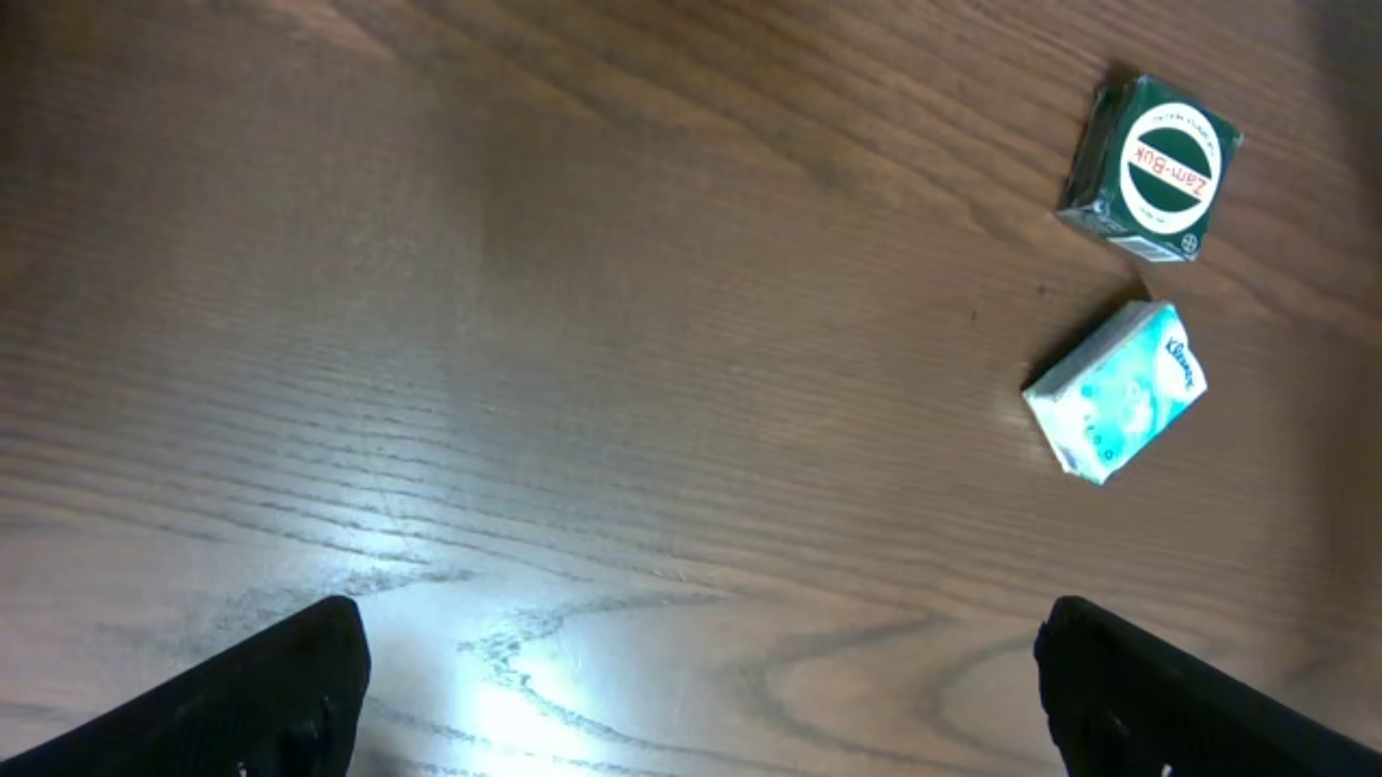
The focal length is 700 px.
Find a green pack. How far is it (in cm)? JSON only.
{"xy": [1145, 186], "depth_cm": 30.7}
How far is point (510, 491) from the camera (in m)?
0.277
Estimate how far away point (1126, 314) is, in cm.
32.9
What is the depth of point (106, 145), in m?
0.227
